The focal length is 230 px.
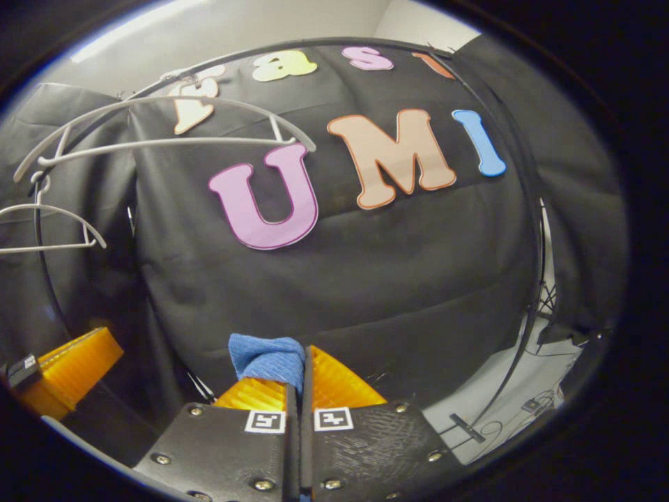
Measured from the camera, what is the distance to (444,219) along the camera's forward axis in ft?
1.96

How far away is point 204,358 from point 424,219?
83.9 centimetres

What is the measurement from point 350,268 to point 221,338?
0.46m

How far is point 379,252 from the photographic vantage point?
58.9cm

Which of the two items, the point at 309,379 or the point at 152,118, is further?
the point at 152,118

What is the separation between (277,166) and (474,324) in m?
0.86

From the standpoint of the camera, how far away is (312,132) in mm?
539

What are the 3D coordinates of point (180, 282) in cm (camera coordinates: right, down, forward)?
(-43.7, 10.1, 52.3)

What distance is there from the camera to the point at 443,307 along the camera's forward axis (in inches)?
24.07

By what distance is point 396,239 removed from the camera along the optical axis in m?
0.59

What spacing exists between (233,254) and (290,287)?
0.644 ft

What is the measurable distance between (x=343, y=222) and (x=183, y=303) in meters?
0.53

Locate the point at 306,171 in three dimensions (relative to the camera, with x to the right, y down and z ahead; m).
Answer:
(-0.068, -0.237, 0.552)

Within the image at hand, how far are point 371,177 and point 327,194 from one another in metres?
0.13

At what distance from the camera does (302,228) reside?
57.1 cm

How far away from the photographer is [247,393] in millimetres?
76

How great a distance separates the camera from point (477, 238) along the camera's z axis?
0.61m

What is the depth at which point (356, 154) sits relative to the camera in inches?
21.68

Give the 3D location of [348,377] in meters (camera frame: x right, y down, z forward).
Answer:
(0.010, 0.075, 0.100)

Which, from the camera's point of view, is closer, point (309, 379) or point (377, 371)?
point (309, 379)

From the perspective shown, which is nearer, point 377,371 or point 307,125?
point 307,125
